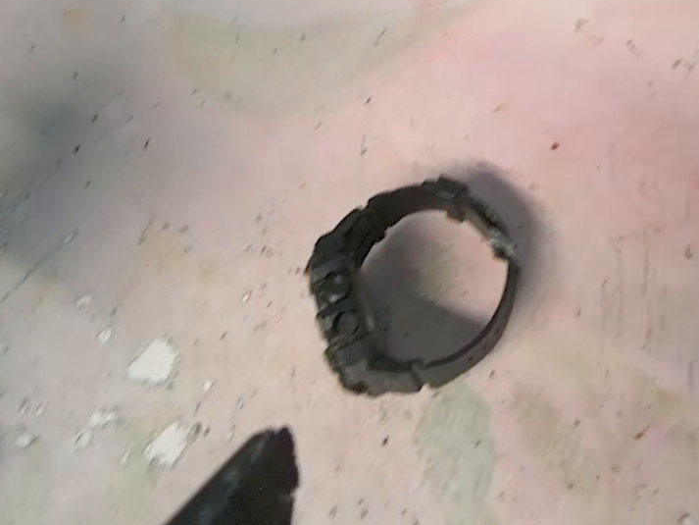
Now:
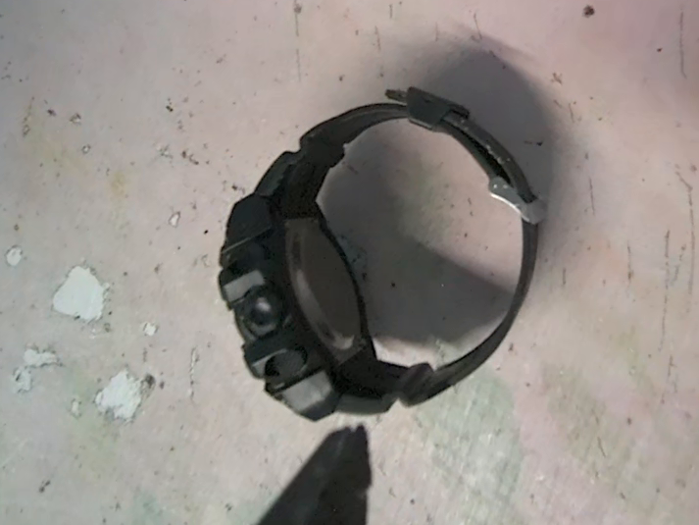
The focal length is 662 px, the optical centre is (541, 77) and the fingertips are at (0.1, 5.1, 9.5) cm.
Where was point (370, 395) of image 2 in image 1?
[392, 369]
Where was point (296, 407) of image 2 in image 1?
[345, 377]
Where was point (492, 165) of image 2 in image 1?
[488, 223]
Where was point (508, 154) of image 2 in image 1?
[500, 218]
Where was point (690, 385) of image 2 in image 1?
[621, 390]
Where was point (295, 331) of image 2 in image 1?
[355, 303]
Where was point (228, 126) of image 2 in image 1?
[300, 228]
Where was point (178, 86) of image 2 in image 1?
[268, 203]
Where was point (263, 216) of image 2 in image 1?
[339, 243]
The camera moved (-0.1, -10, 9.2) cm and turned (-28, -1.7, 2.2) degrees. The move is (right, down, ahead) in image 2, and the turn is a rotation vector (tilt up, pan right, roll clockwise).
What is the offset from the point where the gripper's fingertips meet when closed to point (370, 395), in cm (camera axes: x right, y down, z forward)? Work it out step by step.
Same point in image 1: (392, 369)
Lens distortion: small
Corrected for the turn = (392, 369) rotated by (28, 1.7, -2.2) degrees = (429, 32)
Parallax in y = 32 − 395 = -363 px
Pixels from centre = 32 − 77 = -45 px
Depth = (focal length × move down − pixels from centre × move ahead) / parallax = (662 × (-10) − (-45) × 9.2) / (-363) = (-6620 − (-414)) / (-363) = -6206 / (-363) = 17.1 cm
Right of the camera ≈ -4.5 cm
Down from the camera ≈ 7.7 cm
From the fingertips = (right, down, depth) − fingertips = (-4.5, 7.7, 17.1) − (0.1, 5.1, 9.5) = (-4.6, 2.6, 7.6) cm
Would closing now pinch that exact spot? no
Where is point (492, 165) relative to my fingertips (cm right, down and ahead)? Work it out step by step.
Same point in image 1: (488, 223)
Lens distortion: small
Corrected for the turn = (488, 223) rotated by (28, 1.7, -2.2) degrees = (507, -106)
Parallax in y = -106 − 165 = -271 px
Pixels from centre = -106 − 77 = -183 px
Depth = (focal length × move down − pixels from centre × move ahead) / parallax = (662 × (-10) − (-183) × 9.2) / (-271) = (-6620 − (-1683.6)) / (-271) = -4936.4 / (-271) = 18.2 cm
Right of the camera = (x − centre x) × depth / focal length = (492 − 541) × 18.2 / 662 = -1.3 cm
Down from the camera = (y − centre y) × depth / focal length = (165 − 77) × 18.2 / 662 = 2.4 cm
From the fingertips = (right, down, depth) − fingertips = (-1.3, 2.4, 18.2) − (0.1, 5.1, 9.5) = (-1.4, -2.7, 8.7) cm
Would closing now pinch that exact spot? no
